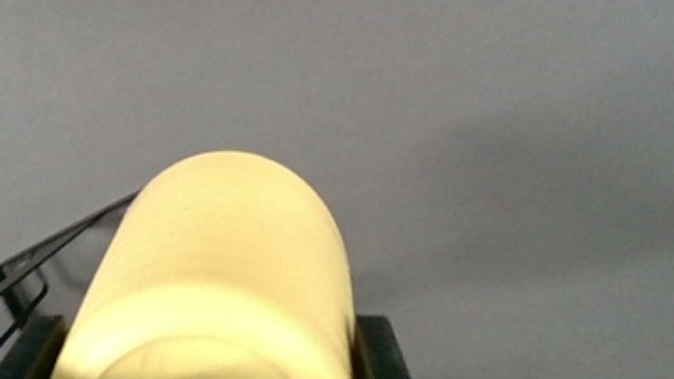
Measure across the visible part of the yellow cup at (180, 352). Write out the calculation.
True span ≈ 5.2 cm
Edge pixels: (61, 352), (349, 352)
Apparent span = 349 - 61 = 288 px
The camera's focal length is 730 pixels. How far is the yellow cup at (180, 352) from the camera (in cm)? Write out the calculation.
Depth = focal length * true span / apparent span = 730 * 5.2 / 288 = 13.2 cm
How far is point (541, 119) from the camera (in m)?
0.365
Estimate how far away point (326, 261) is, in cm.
16.1
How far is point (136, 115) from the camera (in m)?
0.397
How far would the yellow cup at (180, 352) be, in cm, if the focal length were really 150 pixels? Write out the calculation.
Depth = focal length * true span / apparent span = 150 * 5.2 / 288 = 2.7 cm
